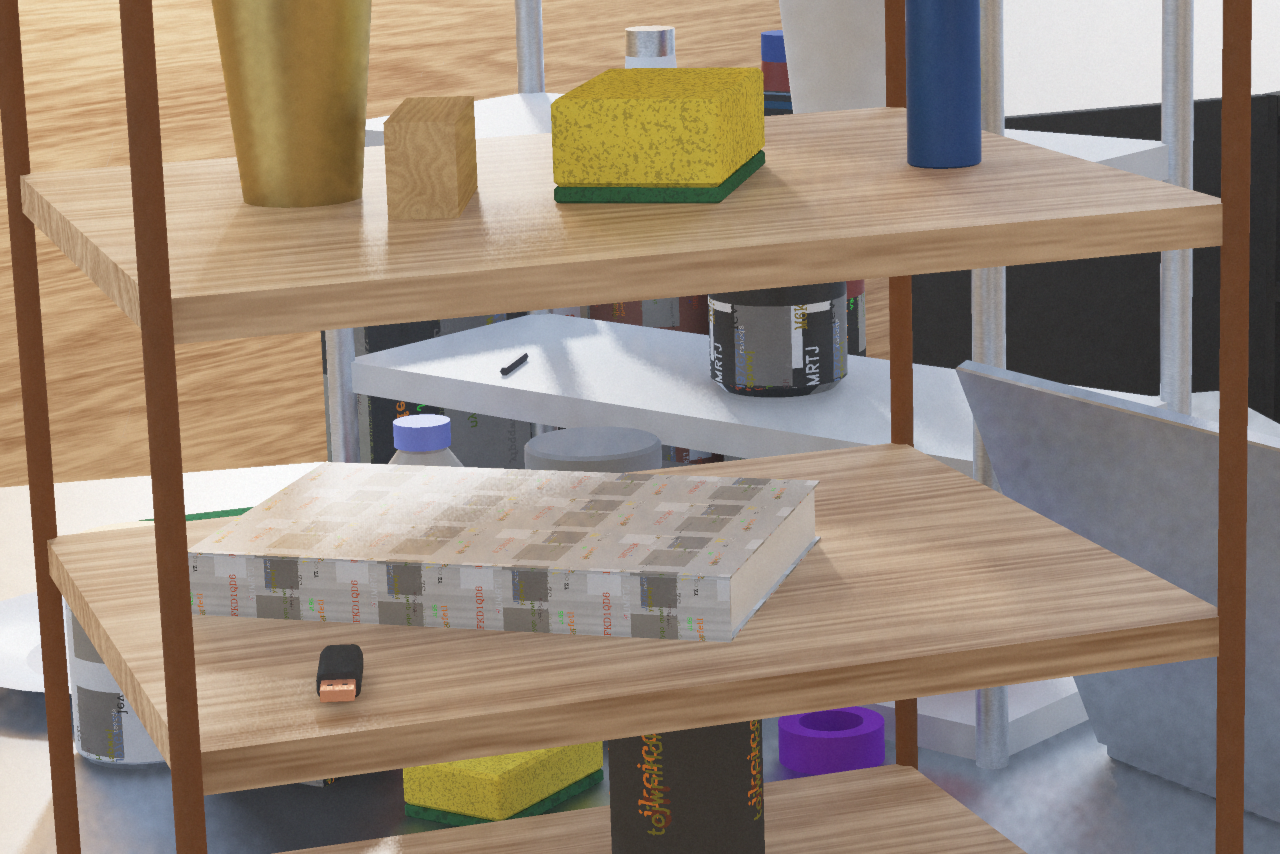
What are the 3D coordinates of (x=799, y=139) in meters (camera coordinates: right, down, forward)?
(0.067, -0.121, 1.381)

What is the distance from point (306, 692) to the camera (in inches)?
45.84

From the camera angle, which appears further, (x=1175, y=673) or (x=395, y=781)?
(x=395, y=781)

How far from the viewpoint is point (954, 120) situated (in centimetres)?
128.3

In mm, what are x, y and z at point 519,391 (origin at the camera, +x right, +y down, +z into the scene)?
(-65, -19, 1749)

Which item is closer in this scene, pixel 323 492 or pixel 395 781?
pixel 323 492

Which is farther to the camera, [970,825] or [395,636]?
[970,825]

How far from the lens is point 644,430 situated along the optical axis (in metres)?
1.695

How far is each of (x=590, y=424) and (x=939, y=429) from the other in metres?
0.199

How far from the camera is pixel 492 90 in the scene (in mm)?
4829

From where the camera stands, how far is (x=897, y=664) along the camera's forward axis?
118.1 cm

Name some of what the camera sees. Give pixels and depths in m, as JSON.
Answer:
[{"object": "block", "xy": [430, 157], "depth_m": 1.203}]

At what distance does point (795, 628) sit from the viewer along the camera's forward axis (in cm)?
122.3

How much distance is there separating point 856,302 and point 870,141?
58.3cm

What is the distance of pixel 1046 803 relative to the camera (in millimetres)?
1529

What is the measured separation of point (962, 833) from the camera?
1.449 meters

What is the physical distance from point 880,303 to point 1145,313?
2.676 metres

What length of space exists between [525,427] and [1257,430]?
0.545 meters
